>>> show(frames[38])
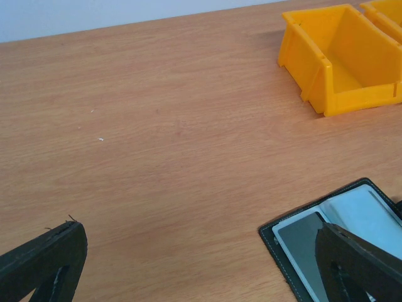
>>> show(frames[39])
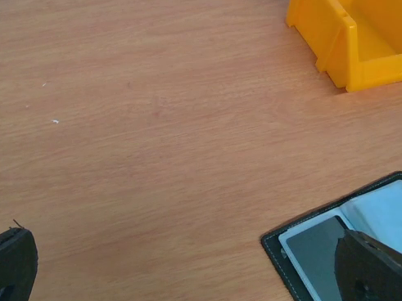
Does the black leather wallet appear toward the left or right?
Right.
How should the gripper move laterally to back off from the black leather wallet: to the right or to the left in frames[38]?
Left.
